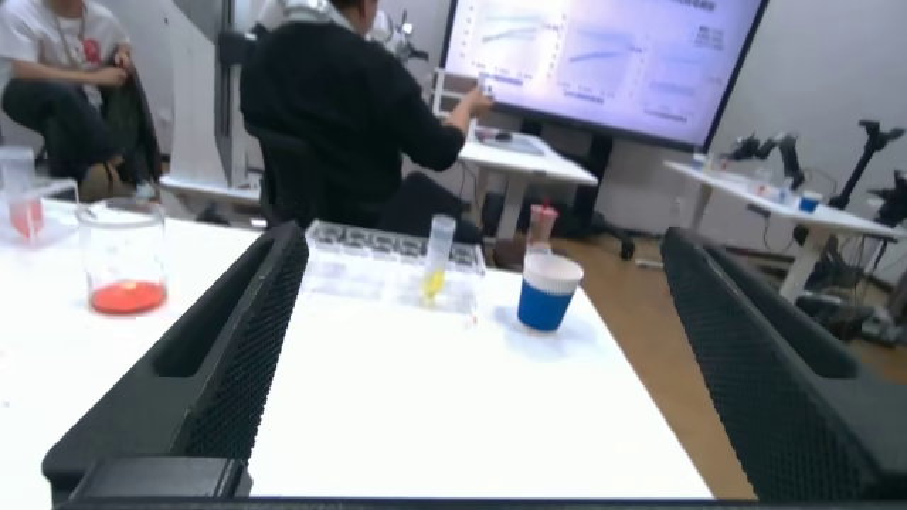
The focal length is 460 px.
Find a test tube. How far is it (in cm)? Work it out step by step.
Pixel: (442, 221)
Edge pixels: (429, 300), (445, 218)
Span in the image = √((445 − 429)² + (300 − 218)²) = 84 px
Physical span ≈ 11.3 cm
Depth = focal length × physical span ÷ span in the image = 460 × 11.3 ÷ 84 = 61.9 cm
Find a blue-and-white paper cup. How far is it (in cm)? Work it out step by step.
Pixel: (553, 274)
Edge pixels: (545, 330), (555, 256)
Span in the image = √((555 − 545)² + (330 − 256)²) = 75 px
Physical span ≈ 10.0 cm
Depth = focal length × physical span ÷ span in the image = 460 × 10.0 ÷ 75 = 61.3 cm
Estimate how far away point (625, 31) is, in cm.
287.6
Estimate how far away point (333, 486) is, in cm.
34.8
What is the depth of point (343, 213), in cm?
120.0
